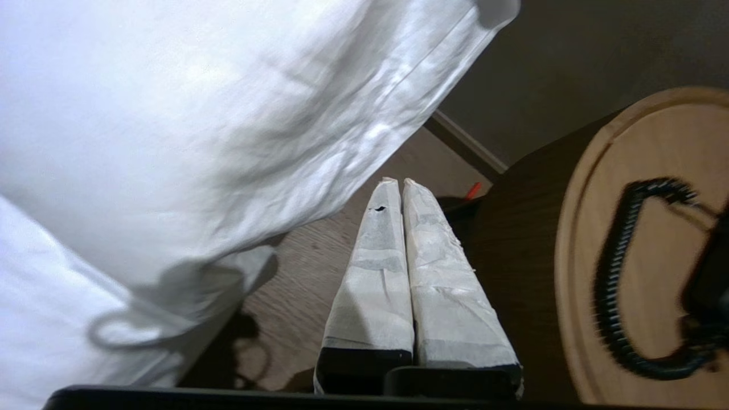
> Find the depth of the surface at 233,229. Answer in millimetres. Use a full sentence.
The surface at 233,229 is at a depth of 212 mm.
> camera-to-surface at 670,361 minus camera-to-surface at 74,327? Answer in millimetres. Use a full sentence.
Compared with the surface at 74,327, the surface at 670,361 is farther from the lens by 75 mm.
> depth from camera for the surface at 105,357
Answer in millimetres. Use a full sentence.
Along the camera's viewing axis, the surface at 105,357 is 226 mm out.
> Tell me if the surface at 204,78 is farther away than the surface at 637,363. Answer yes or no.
No
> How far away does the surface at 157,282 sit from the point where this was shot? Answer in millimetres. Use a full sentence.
From where the picture was taken, the surface at 157,282 is about 202 mm away.
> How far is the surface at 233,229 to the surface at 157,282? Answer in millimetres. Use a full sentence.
The surface at 157,282 lies at a distance from the surface at 233,229 of about 49 mm.
